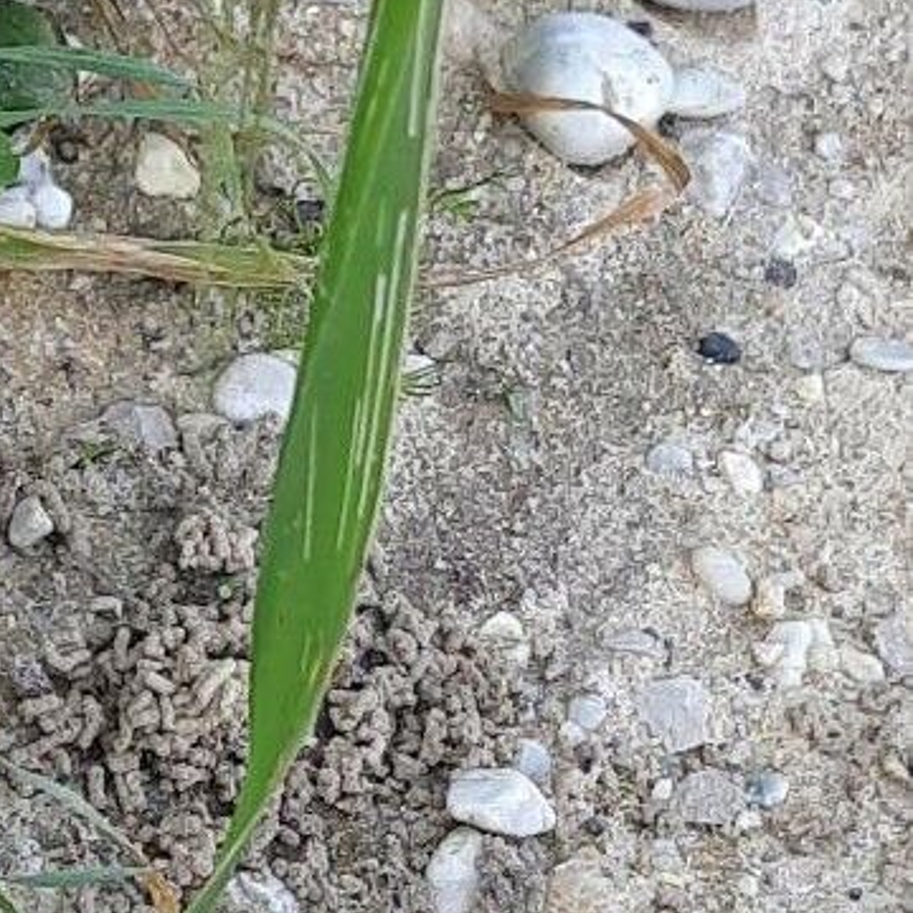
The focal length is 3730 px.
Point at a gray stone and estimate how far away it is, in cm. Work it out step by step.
Position in the image: (587, 79)
Opposite edges: (516, 36), (653, 125)
Apparent span = √((653 − 516)² + (125 − 36)²) = 163 px
Actual span ≈ 2.1 cm
Distance from the camera = focal length × actual span / apparent span = 3730 × 2.1 / 163 = 48.1 cm
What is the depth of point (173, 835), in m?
0.42
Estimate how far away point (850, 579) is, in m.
0.46
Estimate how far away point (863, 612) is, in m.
0.46
